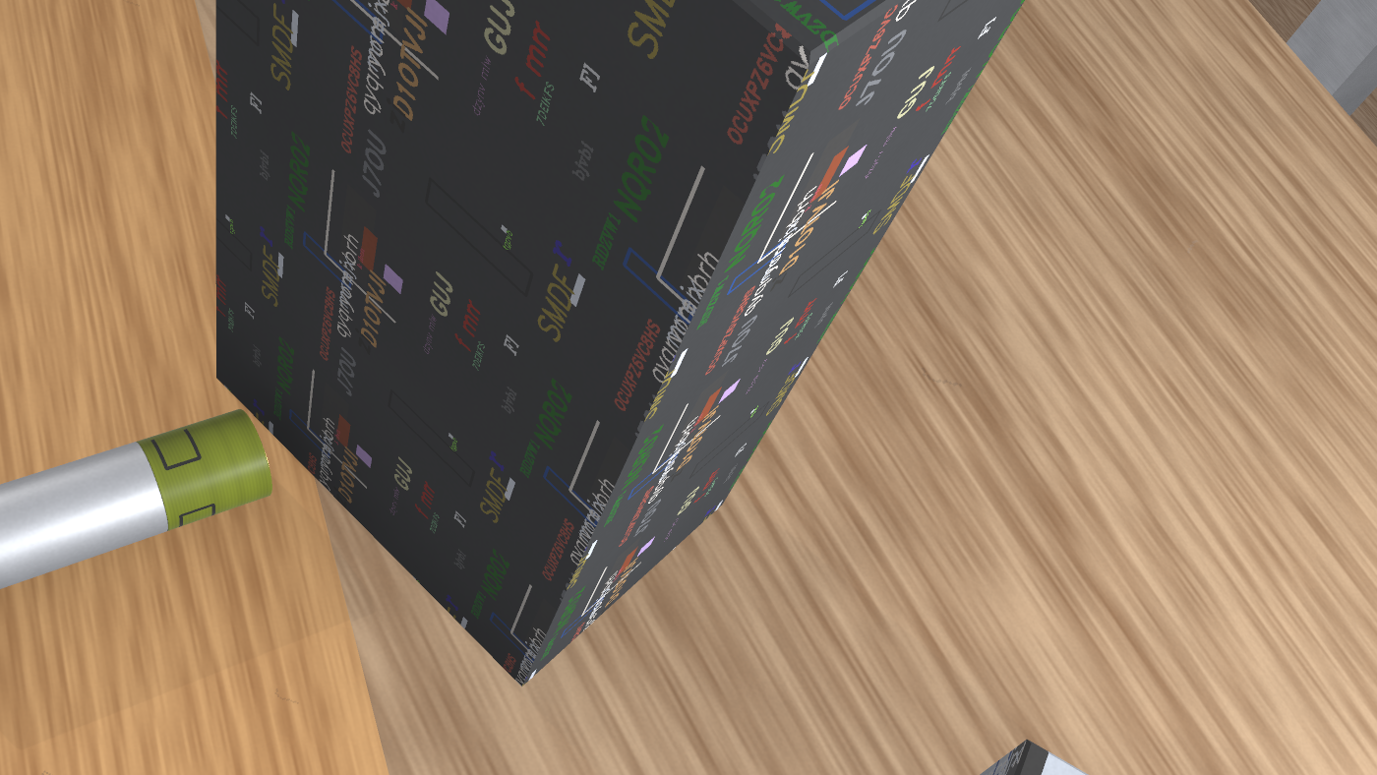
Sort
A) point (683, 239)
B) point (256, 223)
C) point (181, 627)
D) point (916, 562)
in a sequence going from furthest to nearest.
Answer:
point (916, 562)
point (181, 627)
point (256, 223)
point (683, 239)

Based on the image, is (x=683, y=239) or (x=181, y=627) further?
(x=181, y=627)

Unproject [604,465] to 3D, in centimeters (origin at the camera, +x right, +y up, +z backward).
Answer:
(-1.3, -1.2, -22.4)

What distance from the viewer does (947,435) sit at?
1.167 ft

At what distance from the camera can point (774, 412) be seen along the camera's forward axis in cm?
29.3

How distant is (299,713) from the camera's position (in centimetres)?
28.1

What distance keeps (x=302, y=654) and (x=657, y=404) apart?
0.12m

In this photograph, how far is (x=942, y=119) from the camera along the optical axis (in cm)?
21.9

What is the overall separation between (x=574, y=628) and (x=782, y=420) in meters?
0.08

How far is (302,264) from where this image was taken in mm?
255

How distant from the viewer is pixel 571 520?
0.790 feet

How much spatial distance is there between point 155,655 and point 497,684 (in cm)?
6.4

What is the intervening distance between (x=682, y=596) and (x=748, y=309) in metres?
0.12

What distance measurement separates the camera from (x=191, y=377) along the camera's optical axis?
0.31m

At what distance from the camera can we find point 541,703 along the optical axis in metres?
0.29

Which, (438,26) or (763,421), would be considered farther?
(763,421)

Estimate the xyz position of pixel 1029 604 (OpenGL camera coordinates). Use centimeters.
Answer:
(7.7, -4.9, -33.6)

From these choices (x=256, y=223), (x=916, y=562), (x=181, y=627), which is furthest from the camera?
(x=916, y=562)

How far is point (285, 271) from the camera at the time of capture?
0.857 ft

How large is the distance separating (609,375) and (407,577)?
4.33 inches

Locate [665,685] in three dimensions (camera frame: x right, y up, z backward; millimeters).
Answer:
(-5, -61, -303)

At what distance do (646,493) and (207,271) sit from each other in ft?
0.43

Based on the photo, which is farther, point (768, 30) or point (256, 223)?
point (256, 223)
